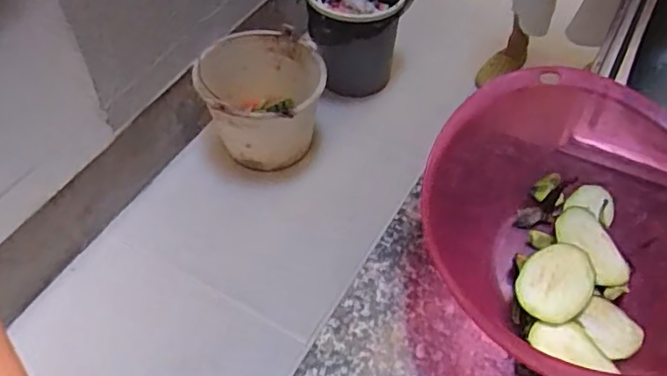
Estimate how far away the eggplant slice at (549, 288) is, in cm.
47.6
